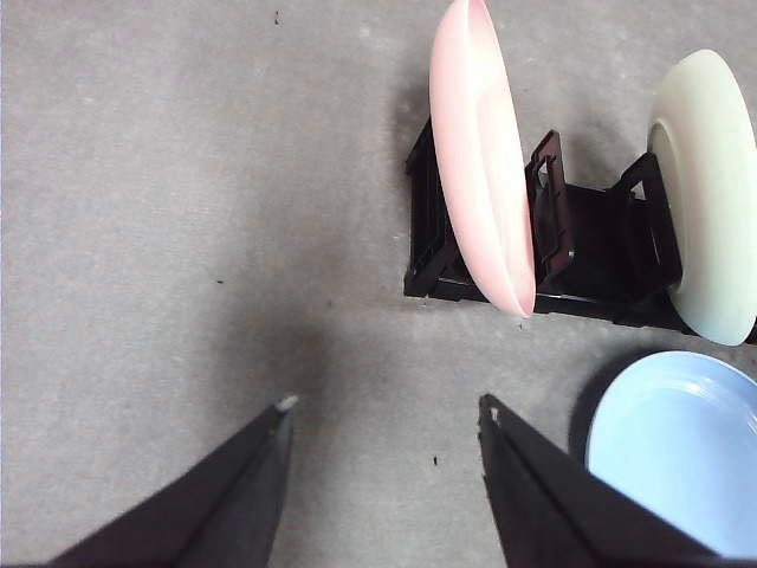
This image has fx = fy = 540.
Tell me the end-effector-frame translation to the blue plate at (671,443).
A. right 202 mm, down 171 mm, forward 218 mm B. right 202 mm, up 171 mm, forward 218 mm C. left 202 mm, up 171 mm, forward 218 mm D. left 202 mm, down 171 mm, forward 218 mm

A.

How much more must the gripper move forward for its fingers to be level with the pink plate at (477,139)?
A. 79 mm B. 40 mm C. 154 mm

C.

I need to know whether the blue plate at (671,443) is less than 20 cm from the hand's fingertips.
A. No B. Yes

A.

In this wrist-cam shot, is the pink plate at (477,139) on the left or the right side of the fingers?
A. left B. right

B.

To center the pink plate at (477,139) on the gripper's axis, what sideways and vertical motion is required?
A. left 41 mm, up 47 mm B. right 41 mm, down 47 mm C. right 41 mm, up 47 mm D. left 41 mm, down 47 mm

C.

